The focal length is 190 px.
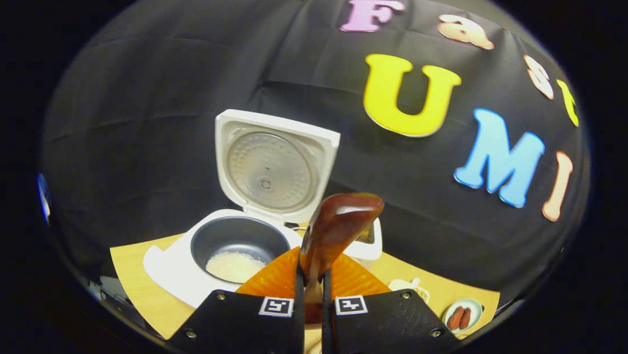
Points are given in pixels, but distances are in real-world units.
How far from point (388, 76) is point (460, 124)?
0.304 meters

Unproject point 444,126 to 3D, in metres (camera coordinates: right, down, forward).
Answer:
(0.424, -0.180, 0.467)

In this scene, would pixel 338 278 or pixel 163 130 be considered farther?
pixel 163 130

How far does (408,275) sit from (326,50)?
1.000 metres

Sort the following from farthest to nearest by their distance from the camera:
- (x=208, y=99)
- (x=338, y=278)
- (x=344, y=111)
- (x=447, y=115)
(x=208, y=99) > (x=344, y=111) > (x=447, y=115) > (x=338, y=278)

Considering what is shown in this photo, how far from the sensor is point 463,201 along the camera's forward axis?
471mm

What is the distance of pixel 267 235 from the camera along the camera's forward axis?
37.6cm

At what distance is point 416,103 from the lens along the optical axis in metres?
0.492

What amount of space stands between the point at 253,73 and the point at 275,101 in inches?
8.90

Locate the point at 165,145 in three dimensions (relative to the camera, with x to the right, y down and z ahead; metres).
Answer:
(-0.812, -0.187, 0.754)

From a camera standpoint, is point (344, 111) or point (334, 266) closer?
point (334, 266)

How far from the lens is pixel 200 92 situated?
727mm

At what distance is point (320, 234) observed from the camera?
0.077m

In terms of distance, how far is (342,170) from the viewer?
68.0cm

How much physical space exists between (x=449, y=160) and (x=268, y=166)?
1.804 ft

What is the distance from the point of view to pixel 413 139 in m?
0.532

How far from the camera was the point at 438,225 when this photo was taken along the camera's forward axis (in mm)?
526

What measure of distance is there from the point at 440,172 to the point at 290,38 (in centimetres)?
94.4

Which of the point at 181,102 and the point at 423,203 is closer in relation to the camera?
the point at 423,203

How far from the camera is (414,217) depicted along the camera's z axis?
571 millimetres

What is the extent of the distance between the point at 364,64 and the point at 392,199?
56.8cm

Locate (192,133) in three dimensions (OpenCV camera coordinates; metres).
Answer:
(-0.642, -0.253, 0.800)

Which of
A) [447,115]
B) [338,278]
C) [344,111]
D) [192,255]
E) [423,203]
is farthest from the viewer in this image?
[344,111]
